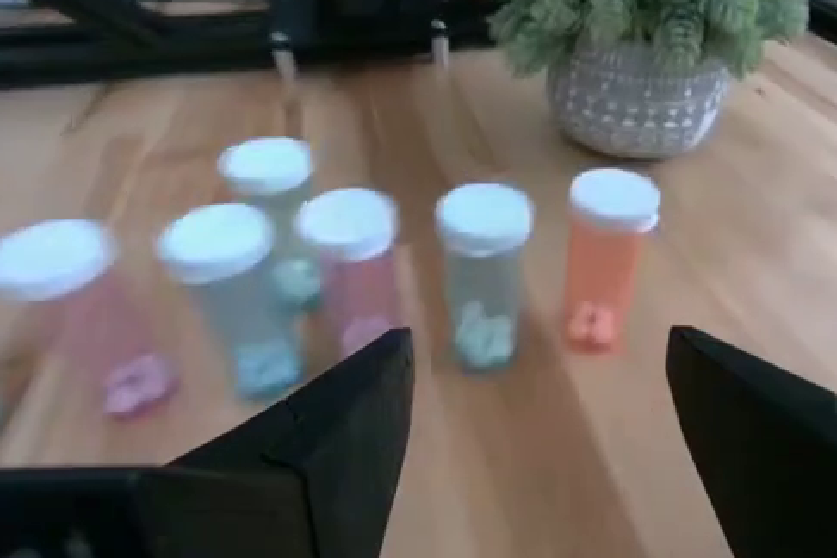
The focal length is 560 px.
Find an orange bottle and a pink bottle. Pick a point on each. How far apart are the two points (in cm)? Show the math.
Orange bottle: at (613, 195), depth ≈ 16.7 cm
Pink bottle: at (47, 267), depth ≈ 14.0 cm
Offset across the image ≈ 15.0 cm
Depth offset = 16.7 − 14.0 = 2.7 cm
Distance = √(offset across the image² + depth offset²) = √(15.0² + 2.7²) = 15.2 cm
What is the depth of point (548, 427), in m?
0.17
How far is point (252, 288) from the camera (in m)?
0.15
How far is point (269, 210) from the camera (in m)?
0.18
